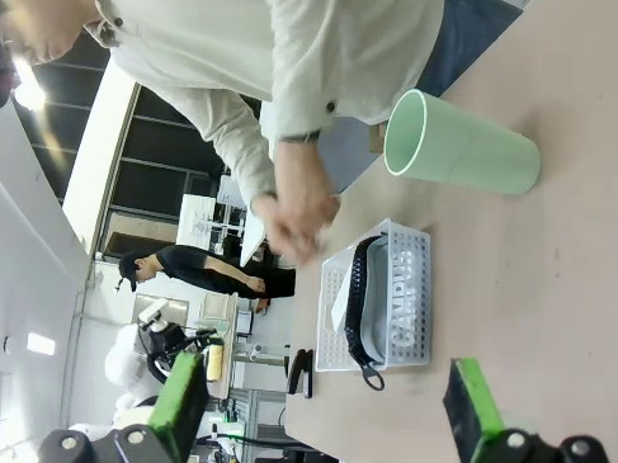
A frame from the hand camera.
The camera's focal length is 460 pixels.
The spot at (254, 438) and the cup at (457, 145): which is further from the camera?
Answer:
The spot at (254, 438).
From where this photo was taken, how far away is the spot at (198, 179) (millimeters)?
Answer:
6096 mm.
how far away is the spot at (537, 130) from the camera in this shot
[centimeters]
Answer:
46.4 cm.
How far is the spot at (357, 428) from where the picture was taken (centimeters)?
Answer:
77.7 cm.
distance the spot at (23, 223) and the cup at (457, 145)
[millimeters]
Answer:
3961 mm.
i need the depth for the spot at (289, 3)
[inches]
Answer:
21.3 in.
